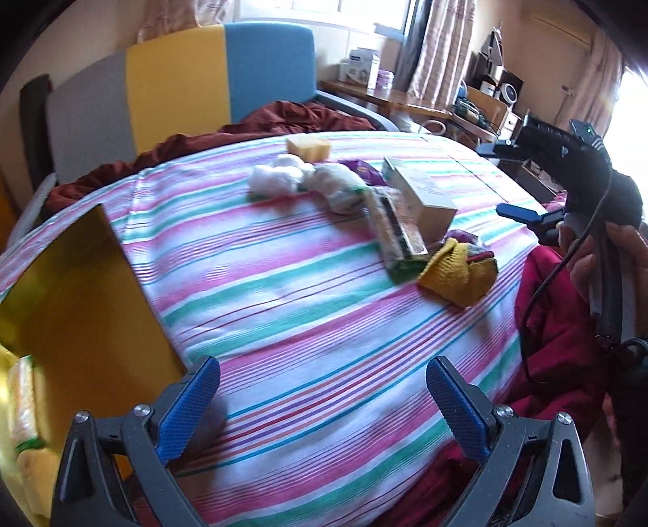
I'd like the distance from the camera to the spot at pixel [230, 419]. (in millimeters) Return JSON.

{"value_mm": 142}

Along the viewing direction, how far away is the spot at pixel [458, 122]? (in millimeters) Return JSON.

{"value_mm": 1276}

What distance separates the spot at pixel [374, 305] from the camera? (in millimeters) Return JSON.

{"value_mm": 214}

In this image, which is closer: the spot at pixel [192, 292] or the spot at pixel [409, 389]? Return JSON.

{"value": "spot at pixel [409, 389]"}

